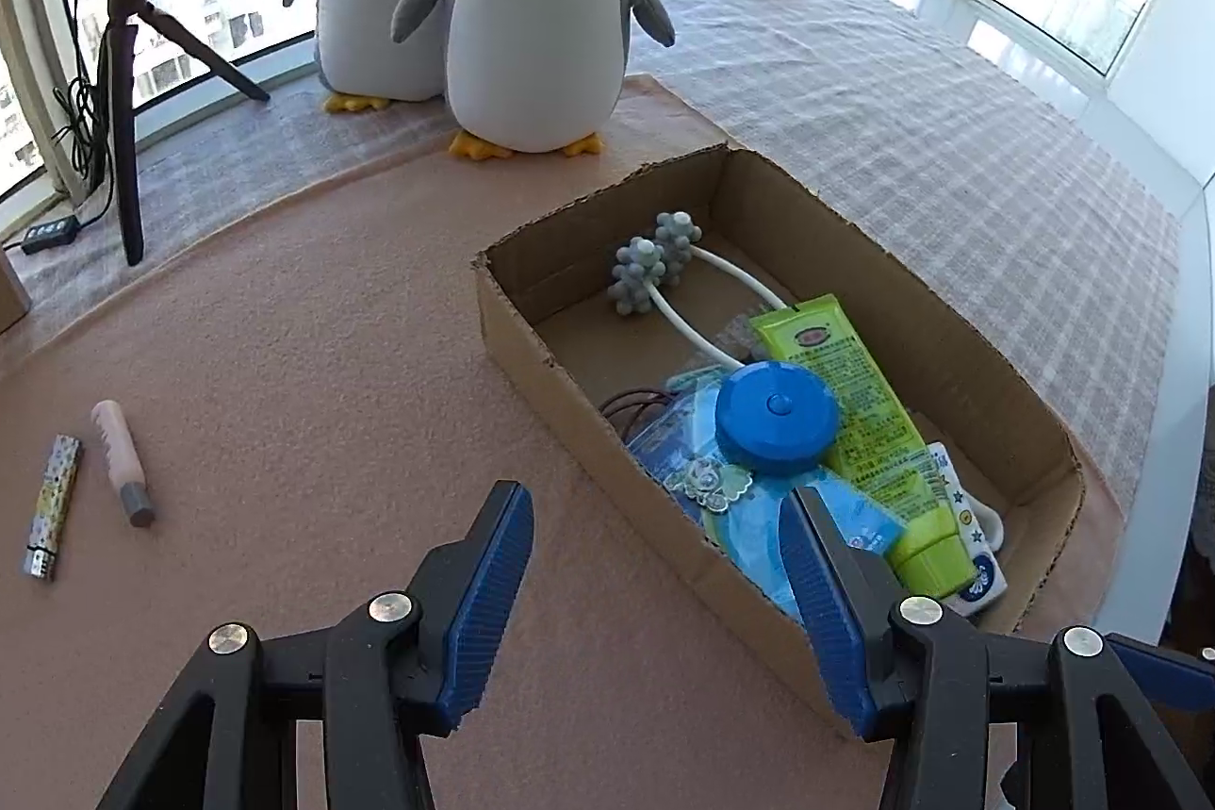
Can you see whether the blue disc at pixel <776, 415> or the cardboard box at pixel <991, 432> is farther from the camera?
the cardboard box
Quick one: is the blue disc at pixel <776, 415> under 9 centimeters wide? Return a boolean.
true
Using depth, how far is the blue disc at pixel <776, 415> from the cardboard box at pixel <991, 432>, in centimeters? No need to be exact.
14 centimeters
